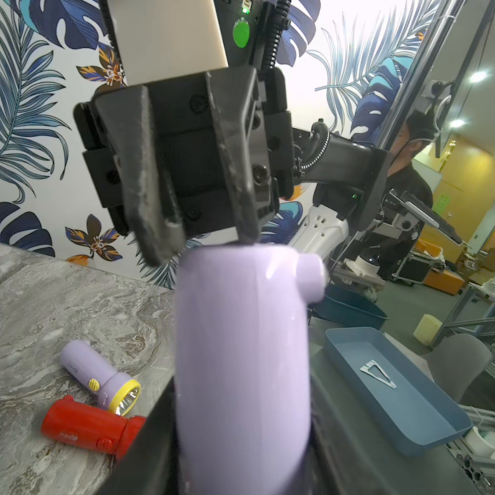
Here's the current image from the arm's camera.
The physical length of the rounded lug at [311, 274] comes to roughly 14 mm.
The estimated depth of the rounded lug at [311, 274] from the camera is 79 mm.
